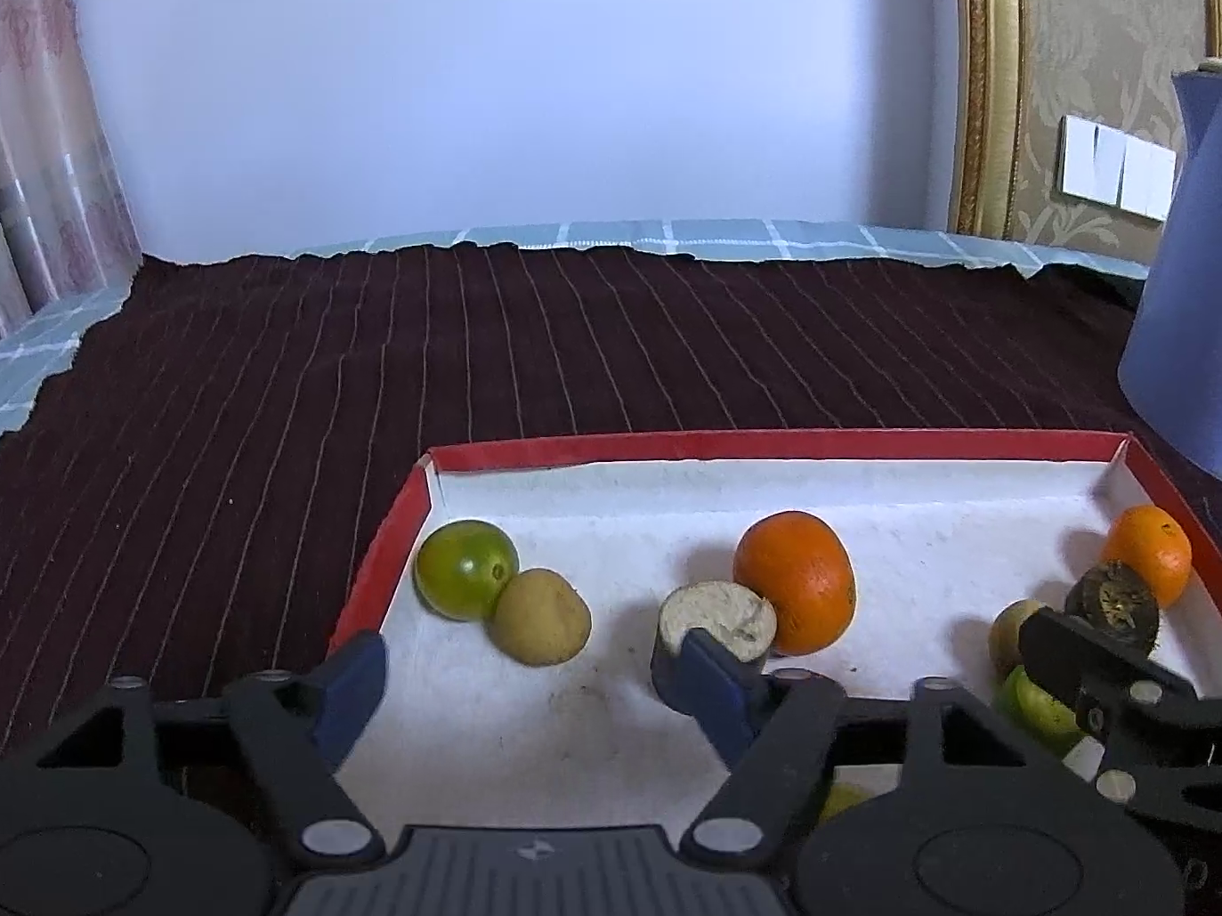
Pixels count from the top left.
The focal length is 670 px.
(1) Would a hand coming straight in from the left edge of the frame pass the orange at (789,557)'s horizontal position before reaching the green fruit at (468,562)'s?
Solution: No
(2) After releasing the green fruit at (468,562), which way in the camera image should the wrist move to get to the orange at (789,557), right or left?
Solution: Right
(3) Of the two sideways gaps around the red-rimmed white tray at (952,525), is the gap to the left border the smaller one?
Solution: No
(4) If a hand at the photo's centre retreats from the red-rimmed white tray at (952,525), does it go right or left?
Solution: Left
